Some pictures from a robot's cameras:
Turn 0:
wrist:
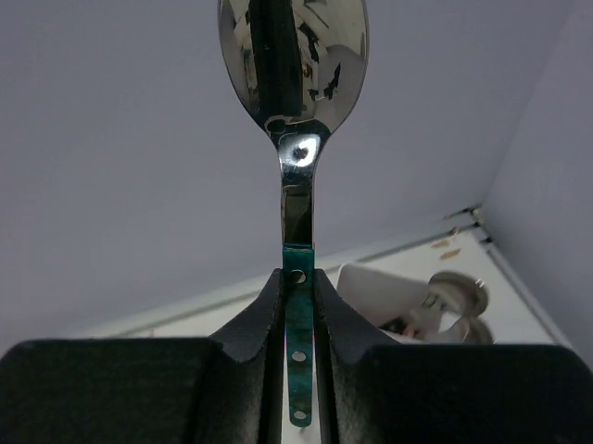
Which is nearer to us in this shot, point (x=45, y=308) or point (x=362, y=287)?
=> point (x=362, y=287)
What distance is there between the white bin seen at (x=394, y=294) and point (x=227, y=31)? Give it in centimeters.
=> 27 centimetres
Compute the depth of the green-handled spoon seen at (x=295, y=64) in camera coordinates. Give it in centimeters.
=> 11 centimetres
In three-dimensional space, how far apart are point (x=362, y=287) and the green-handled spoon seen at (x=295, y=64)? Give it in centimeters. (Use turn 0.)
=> 26 centimetres
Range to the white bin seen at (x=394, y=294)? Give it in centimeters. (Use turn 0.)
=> 33 centimetres
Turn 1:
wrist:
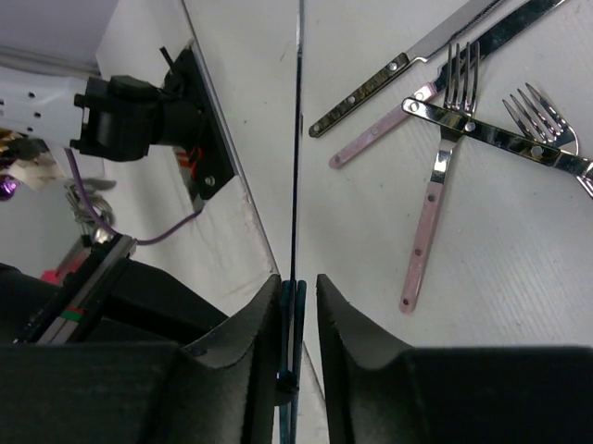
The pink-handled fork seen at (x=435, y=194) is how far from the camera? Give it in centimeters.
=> 29 centimetres
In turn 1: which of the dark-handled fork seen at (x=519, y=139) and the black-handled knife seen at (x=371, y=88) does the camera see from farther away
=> the black-handled knife
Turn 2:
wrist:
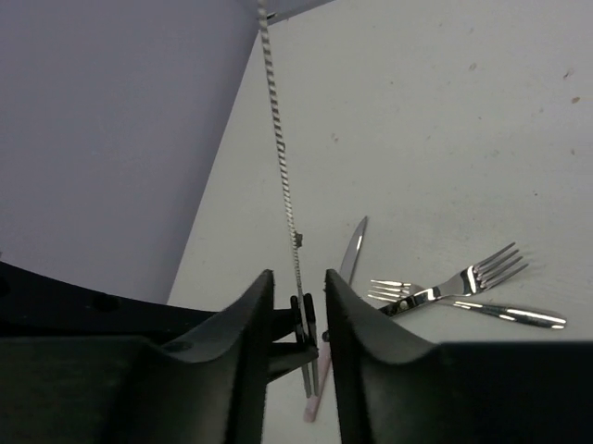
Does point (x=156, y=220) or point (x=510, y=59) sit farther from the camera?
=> point (x=156, y=220)
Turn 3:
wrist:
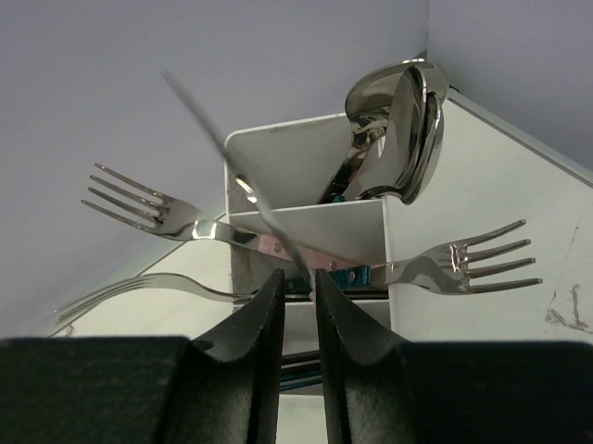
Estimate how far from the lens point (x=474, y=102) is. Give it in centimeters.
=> 39 centimetres
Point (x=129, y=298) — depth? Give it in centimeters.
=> 36 centimetres
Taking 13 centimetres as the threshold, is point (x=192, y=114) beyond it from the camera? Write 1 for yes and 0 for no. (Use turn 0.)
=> 1
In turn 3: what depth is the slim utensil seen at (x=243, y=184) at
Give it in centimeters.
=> 24 centimetres
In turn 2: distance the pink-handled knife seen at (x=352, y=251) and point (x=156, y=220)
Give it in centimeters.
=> 44 centimetres
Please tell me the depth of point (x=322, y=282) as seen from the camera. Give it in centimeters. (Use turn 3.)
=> 13 centimetres
